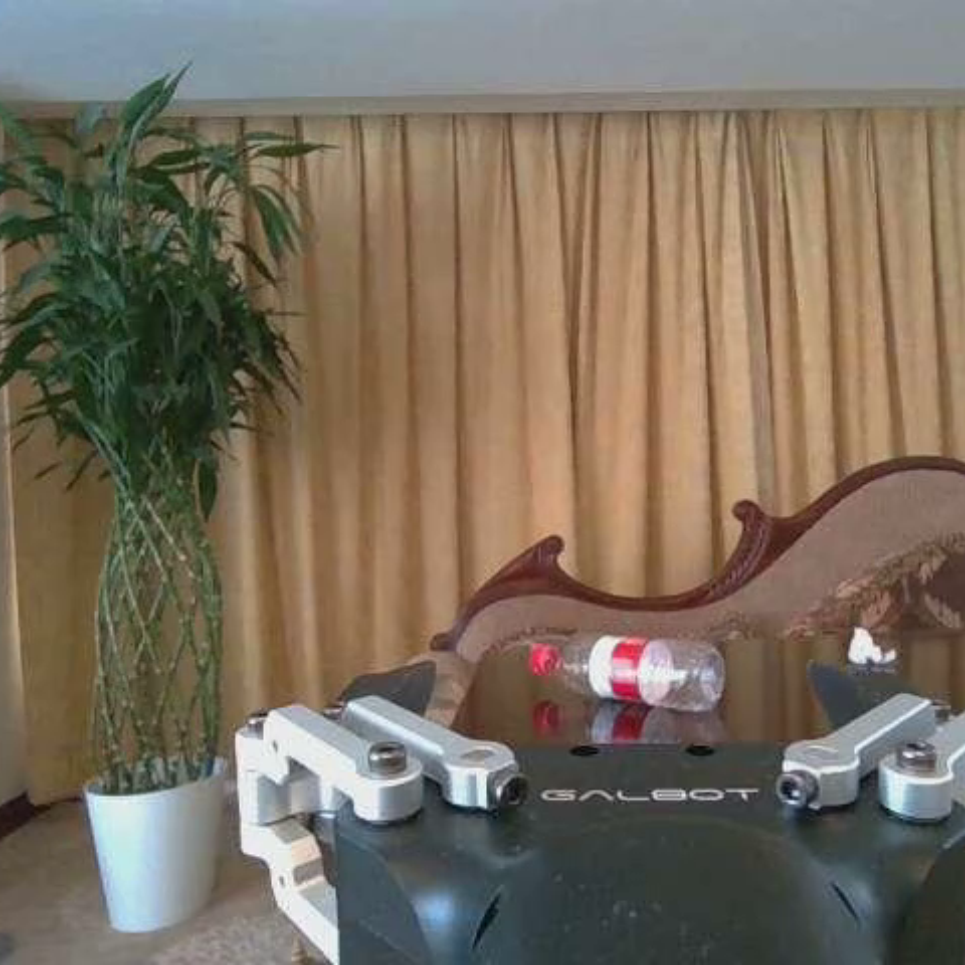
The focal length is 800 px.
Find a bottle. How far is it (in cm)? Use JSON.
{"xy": [676, 674], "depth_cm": 72.2}
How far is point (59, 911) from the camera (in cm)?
203.3
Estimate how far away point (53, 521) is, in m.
2.655
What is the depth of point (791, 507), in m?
2.740
